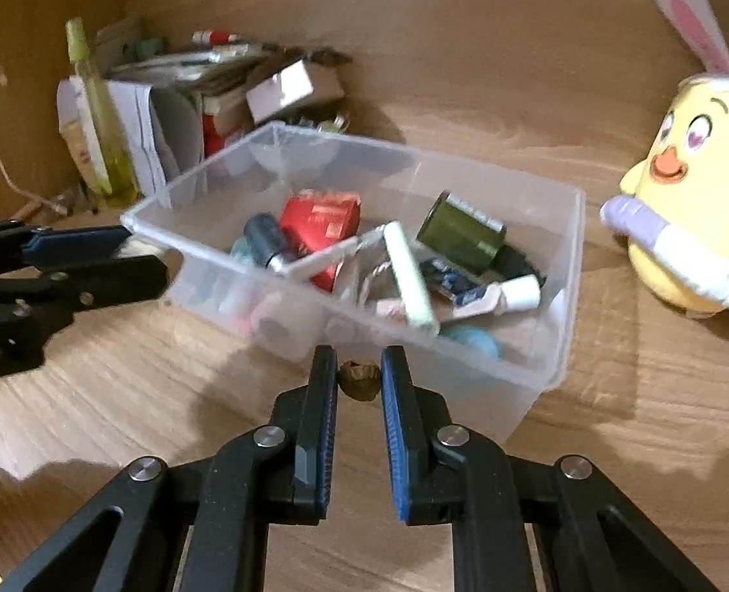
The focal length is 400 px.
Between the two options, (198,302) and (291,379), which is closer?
(291,379)

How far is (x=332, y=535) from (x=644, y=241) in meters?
0.241

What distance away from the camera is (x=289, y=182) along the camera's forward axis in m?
0.348

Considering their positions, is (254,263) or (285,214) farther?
(285,214)

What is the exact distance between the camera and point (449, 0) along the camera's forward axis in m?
0.281

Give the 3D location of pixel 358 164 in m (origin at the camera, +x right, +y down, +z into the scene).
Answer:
(-0.004, -0.102, 0.299)

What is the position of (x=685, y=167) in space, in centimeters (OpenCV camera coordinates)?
(21.0, -7.7, 18.8)

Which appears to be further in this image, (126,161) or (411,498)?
(126,161)

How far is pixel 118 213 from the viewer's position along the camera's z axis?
0.372 metres

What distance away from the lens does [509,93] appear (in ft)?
1.046

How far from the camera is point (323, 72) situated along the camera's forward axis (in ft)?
1.138

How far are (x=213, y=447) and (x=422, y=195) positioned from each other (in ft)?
0.732

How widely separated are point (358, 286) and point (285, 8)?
31.6cm

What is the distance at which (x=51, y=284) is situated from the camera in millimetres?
105

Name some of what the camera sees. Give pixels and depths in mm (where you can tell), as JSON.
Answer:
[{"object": "clear plastic bin", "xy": [548, 348]}, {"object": "dark green bottle", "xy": [461, 225], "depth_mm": 256}]

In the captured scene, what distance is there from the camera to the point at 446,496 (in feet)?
0.230

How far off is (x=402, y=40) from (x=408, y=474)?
373 millimetres

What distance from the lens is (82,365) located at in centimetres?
23.0
